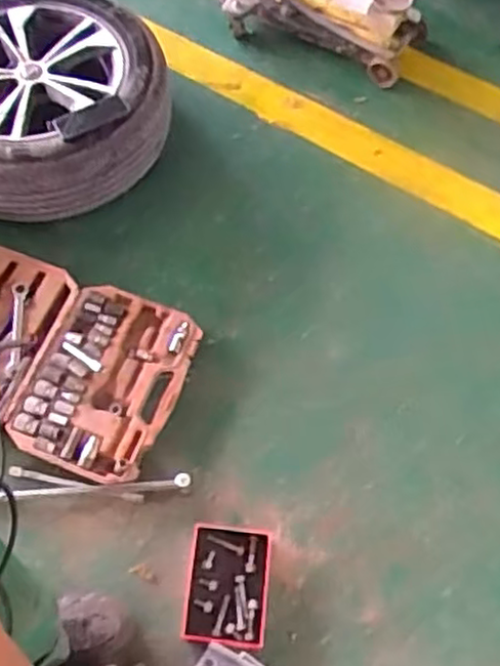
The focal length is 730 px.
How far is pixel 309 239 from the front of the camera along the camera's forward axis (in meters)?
1.607

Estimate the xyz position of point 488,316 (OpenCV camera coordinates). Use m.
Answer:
(0.502, -0.037, 1.571)

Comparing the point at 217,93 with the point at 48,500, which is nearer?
the point at 48,500

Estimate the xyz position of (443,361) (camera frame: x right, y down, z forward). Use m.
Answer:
(0.399, 0.057, 1.540)

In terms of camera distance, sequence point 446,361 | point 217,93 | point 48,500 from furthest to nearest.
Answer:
point 217,93 → point 446,361 → point 48,500

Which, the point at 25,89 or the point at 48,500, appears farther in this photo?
the point at 25,89

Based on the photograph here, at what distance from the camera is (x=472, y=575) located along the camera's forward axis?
1.390m

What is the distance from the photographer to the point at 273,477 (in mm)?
1415

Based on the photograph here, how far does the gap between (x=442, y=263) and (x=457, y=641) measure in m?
0.751

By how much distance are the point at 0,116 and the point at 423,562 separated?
1225 mm

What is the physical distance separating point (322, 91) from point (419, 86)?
0.800 ft

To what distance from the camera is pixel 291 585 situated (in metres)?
1.337

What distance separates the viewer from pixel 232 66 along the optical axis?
5.937ft

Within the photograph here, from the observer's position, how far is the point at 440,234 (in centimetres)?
166.2

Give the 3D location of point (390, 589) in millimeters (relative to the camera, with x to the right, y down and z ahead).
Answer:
(250, 455, 1345)

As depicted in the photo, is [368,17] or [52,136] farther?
[368,17]

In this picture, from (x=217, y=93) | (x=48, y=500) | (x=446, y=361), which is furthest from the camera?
(x=217, y=93)

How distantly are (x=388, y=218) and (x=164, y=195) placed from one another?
0.511 m

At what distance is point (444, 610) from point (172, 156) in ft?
3.443

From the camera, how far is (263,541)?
136.1cm

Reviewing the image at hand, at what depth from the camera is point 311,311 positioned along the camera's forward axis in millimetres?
1561

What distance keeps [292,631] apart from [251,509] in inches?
8.57

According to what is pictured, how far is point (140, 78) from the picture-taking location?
1.553 metres
